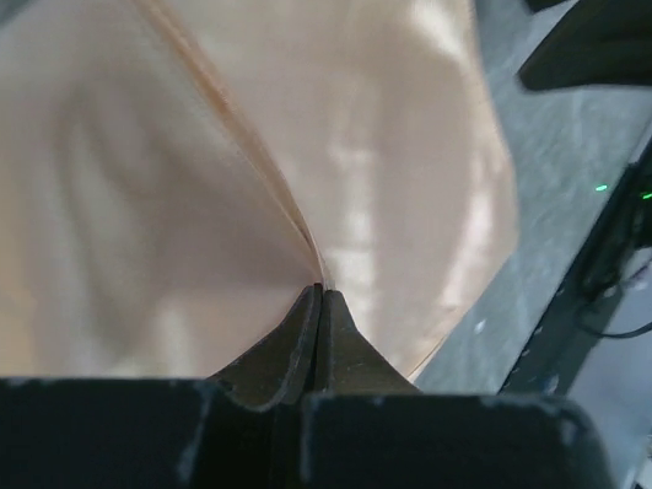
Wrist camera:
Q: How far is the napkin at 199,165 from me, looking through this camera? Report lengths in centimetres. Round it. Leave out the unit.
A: 18
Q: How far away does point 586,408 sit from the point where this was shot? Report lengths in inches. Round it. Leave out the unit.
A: 20
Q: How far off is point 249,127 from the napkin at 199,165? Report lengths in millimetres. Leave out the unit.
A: 25
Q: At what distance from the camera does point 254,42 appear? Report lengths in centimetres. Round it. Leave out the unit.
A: 18
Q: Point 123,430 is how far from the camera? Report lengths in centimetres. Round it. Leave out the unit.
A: 3
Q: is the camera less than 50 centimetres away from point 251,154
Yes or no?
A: Yes.
